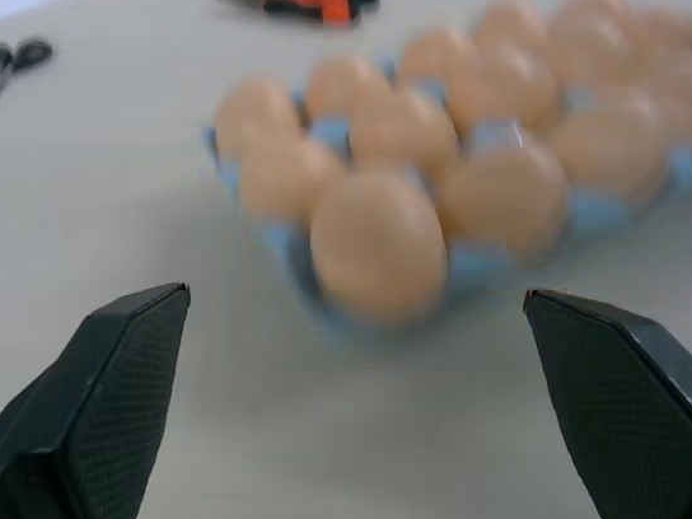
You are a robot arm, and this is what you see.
- From where the camera stands, is pixel 456,144 or pixel 5,419 closer? Answer in a sentence.
- The closer one is pixel 5,419.
- How far back is pixel 246,185 relative to pixel 326,230, as seen by the camera, in cm? Tell me briefly.
- Looks like 2.6 centimeters.
- Which is further off, pixel 130,512 or pixel 553,318? Answer in a sentence.
- Pixel 553,318 sits farther back.
- I'm wondering how far pixel 403,108 is from pixel 553,318. Report lengths in cm. Answer in a sentence.
- My estimate is 10.2 centimeters.
- How far does the camera sit from pixel 403,108, in cm? Answer in a sentence.
- It's roughly 17.3 centimeters from the lens.
- Estimate, in the real 3D scene, the distance from pixel 456,144 to pixel 246,185. Report lengths in cm. Tell me briefly.
- About 7.4 centimeters, straight-line.
